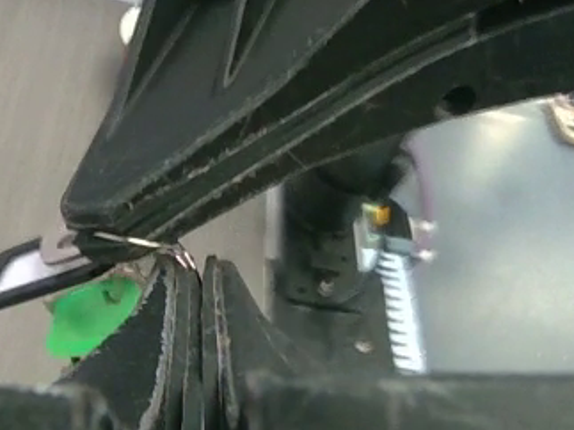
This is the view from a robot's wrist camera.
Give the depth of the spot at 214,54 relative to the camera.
14.3 centimeters

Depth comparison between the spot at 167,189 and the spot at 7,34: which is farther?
the spot at 7,34

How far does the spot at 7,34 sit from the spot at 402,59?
61.1 centimeters

